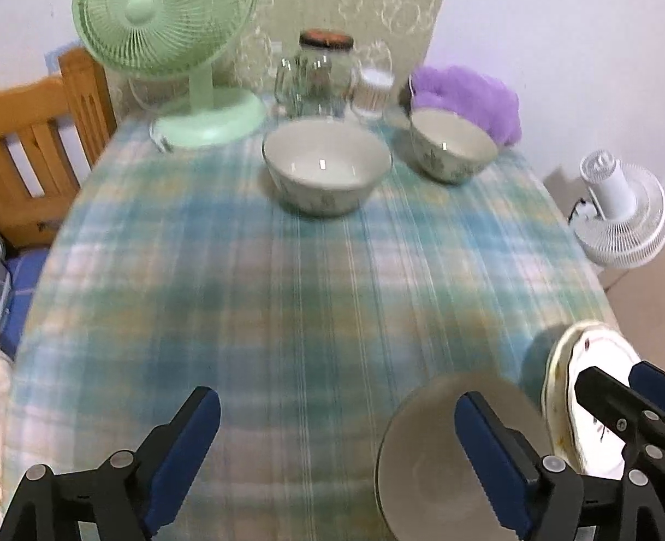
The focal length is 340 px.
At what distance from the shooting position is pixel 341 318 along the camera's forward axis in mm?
283

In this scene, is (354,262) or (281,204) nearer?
(354,262)

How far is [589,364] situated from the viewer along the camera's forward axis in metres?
0.248

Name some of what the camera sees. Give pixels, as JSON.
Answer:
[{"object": "clear glass jar", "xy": [324, 77]}, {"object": "green desk fan", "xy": [167, 28]}]

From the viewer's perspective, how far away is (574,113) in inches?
22.09

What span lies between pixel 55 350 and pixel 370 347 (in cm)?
28.4

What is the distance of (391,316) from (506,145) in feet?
1.553

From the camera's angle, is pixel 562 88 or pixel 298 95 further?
pixel 562 88

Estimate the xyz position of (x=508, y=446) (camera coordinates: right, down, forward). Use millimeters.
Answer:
(48, 47, 74)

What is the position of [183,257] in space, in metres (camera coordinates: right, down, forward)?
(-0.141, -0.015, 0.296)

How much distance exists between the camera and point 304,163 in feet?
1.144

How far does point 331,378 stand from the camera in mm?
250

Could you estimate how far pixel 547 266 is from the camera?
370 mm

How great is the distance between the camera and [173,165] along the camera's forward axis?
1.229 ft

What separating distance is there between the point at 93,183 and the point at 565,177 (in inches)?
40.09

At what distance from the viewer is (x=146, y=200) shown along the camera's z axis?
0.334 metres

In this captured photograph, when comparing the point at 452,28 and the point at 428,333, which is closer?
the point at 428,333

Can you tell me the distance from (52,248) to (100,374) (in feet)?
0.575
